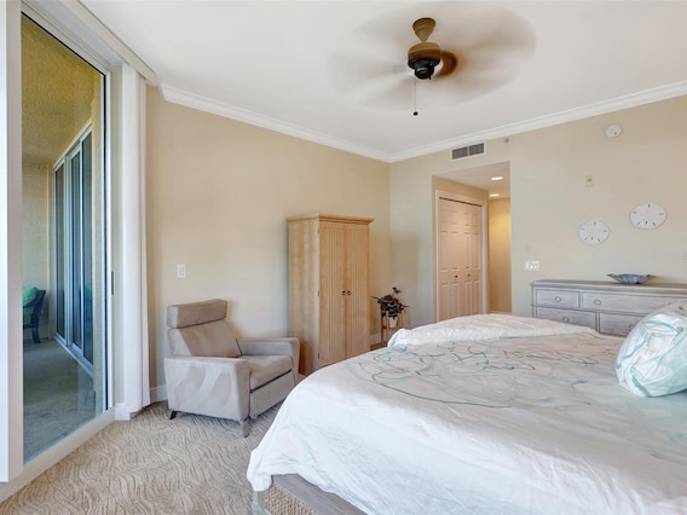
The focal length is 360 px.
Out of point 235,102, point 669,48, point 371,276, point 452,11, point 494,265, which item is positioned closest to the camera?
point 452,11

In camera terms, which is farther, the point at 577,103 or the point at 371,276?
the point at 371,276

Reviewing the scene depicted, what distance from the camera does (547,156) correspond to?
3.94 m

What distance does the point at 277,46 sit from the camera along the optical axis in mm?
2537

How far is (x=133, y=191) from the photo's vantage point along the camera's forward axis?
2.75 meters

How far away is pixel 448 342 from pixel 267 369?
4.89 ft

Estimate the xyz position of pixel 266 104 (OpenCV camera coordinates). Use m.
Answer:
(-0.76, -1.50, 3.51)

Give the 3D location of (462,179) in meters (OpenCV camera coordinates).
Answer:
(1.73, -1.13, 5.22)

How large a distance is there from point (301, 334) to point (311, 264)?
2.49ft

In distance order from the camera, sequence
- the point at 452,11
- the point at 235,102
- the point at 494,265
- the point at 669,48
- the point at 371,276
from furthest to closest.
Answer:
the point at 494,265 → the point at 371,276 → the point at 235,102 → the point at 669,48 → the point at 452,11

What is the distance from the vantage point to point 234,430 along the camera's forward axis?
2602 mm

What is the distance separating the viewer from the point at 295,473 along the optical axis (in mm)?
1425

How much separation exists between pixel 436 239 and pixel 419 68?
113 inches

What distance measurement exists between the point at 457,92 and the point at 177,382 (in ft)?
11.0

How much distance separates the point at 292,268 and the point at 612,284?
3038mm

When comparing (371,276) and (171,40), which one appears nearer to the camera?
(171,40)

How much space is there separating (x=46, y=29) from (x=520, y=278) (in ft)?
15.2

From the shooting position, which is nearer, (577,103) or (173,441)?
(173,441)

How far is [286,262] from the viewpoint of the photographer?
4.04 m

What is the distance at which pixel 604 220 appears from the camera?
359 centimetres

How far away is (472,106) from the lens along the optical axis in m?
3.57

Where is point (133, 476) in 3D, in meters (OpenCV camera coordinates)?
(-1.22, 1.27, 2.06)

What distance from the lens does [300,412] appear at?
4.63 feet
